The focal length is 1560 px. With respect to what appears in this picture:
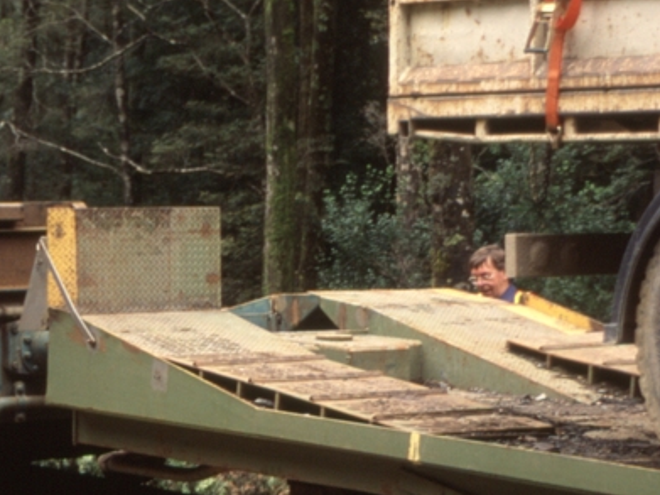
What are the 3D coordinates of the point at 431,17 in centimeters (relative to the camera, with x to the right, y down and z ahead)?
(39, -89, 606)

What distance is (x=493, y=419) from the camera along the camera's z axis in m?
6.00

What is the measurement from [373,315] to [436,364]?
67cm

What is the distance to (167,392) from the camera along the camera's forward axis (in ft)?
21.8

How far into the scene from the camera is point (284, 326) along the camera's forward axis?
8935mm

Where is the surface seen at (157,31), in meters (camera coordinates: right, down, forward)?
(-2.66, -3.34, 24.32)

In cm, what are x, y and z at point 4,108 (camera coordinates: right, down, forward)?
(-626, -265, 3022)

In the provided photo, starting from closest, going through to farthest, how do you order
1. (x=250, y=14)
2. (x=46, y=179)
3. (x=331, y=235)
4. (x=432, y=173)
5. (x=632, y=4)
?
1. (x=632, y=4)
2. (x=432, y=173)
3. (x=331, y=235)
4. (x=250, y=14)
5. (x=46, y=179)

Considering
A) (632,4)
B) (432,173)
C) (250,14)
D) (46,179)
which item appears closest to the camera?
(632,4)

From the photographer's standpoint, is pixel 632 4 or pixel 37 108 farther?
pixel 37 108

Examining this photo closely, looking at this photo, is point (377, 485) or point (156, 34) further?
point (156, 34)

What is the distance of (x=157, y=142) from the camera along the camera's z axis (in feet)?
76.9

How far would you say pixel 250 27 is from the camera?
23263 millimetres

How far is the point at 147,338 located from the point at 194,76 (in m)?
17.4

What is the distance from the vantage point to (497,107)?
5.74 m

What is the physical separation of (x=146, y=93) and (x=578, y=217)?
35.3ft

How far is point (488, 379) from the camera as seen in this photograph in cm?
740

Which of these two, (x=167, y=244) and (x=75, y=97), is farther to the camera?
(x=75, y=97)

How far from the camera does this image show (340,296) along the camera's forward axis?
28.5ft

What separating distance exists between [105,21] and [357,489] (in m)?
19.7

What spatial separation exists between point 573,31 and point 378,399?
1.73 meters

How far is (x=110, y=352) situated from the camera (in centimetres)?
704

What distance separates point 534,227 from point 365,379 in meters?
9.99
